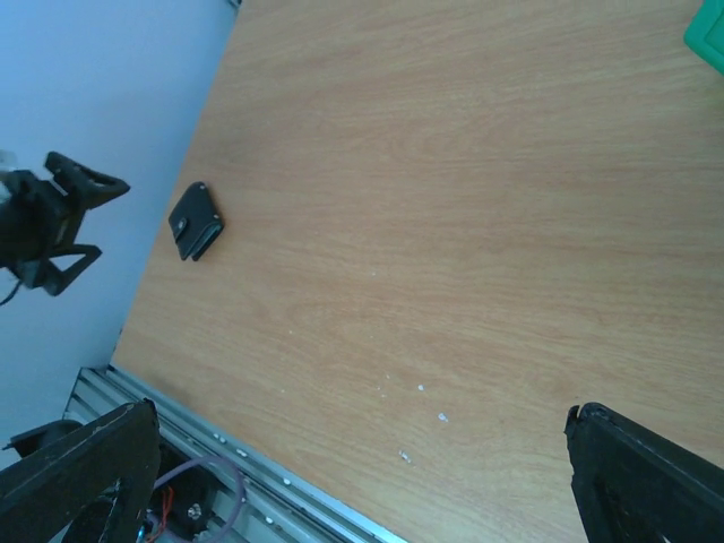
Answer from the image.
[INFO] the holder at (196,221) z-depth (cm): 62.2
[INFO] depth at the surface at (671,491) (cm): 6.4
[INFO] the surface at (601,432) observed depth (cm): 8.1
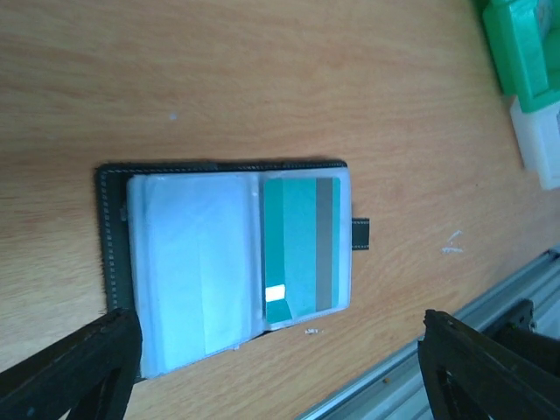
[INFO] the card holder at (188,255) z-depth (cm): 16.6
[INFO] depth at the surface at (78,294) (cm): 14.7
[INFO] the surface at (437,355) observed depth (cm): 8.1
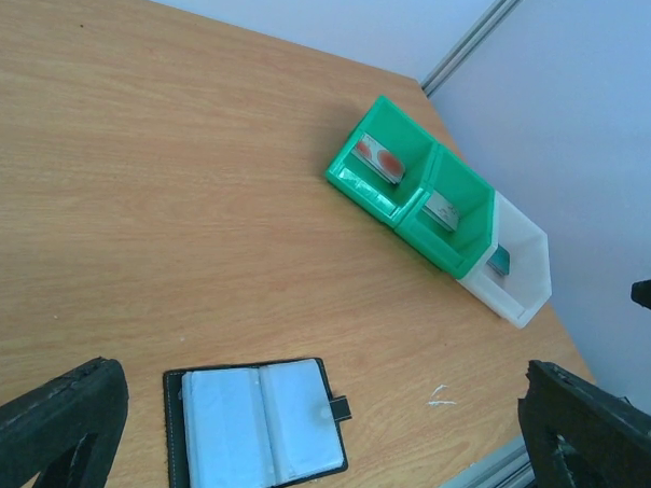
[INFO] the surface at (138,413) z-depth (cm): 32.1
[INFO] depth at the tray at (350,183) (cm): 55.8
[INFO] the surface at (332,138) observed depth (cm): 64.8
